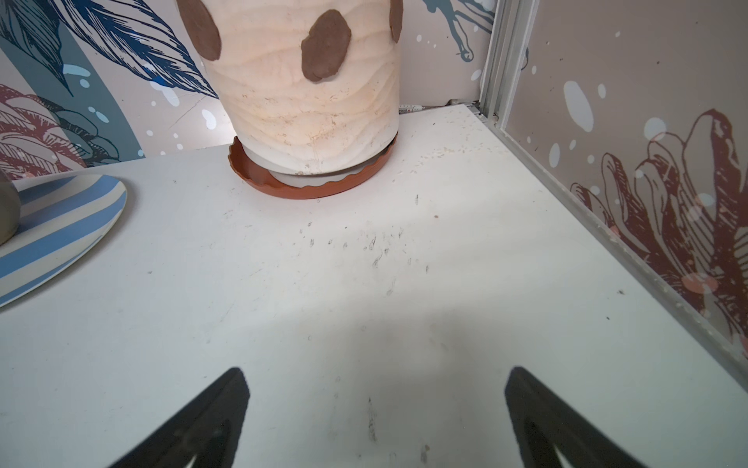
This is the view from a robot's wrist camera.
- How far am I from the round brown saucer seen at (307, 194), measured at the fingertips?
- around 228 mm
